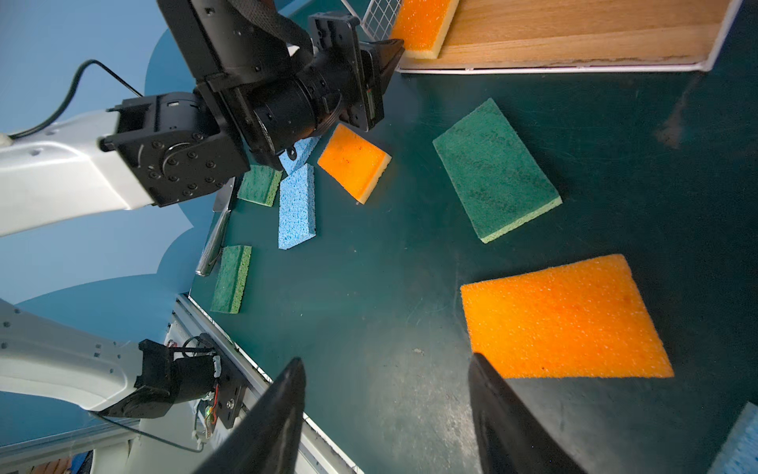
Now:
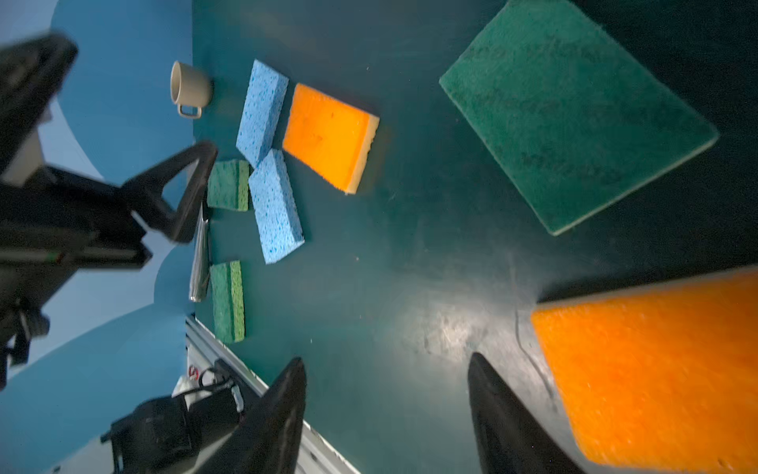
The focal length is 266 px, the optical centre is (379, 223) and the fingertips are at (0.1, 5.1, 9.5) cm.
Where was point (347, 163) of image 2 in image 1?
[363, 182]
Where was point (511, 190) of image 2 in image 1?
[463, 213]
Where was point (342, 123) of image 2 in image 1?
[366, 154]
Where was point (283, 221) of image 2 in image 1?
[302, 217]
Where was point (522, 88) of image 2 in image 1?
[475, 154]
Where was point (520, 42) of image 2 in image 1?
[478, 130]
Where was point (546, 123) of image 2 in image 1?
[485, 176]
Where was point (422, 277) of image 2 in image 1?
[400, 266]
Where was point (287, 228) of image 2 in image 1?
[304, 222]
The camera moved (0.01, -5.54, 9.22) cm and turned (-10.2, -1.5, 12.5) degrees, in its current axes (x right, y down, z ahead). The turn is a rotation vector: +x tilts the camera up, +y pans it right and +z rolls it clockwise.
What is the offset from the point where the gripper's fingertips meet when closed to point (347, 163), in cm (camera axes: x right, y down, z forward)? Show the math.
Same point in image 1: (363, 182)
Lens distortion: small
Without the rotation = (363, 182) rotated by (10.2, 1.5, -12.5) degrees = (355, 136)
Shift in y = 136 - 163 = -27 px
Pixels from centre = 136 - 223 = -87 px
Depth = (focal length × move down - pixels from centre × move ahead) / shift = (266 × (-5.54) - (-87) × 9.22) / (-27) = (-1473.64 - (-802.14)) / (-27) = -671.5 / (-27) = 24.9 cm
Right of the camera ≈ -3.0 cm
Down from the camera ≈ -5.2 cm
From the fingertips = (right, down, depth) - fingertips = (-3.0, -5.2, 24.9) - (0.1, 5.1, 9.5) = (-3.1, -10.3, 15.4) cm
Is that point where the fingertips would close? no
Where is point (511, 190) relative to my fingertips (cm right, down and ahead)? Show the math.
Same point in image 1: (463, 213)
Lens distortion: small
Without the rotation = (463, 213) rotated by (10.2, 1.5, -12.5) degrees = (464, 145)
Shift in x = 464 - 511 = -47 px
Pixels from centre = 464 - 379 = 85 px
Depth = (focal length × move right - pixels from centre × move ahead) / shift = (266 × 0.01 - 85 × 9.22) / (-47) = (2.66 - 783.7) / (-47) = -781.04 / (-47) = 16.6 cm
Right of the camera ≈ 8.2 cm
Down from the camera ≈ -1.9 cm
From the fingertips = (right, down, depth) - fingertips = (8.2, -1.9, 16.6) - (0.1, 5.1, 9.5) = (8.1, -7.0, 7.1) cm
Is that point where the fingertips would close? no
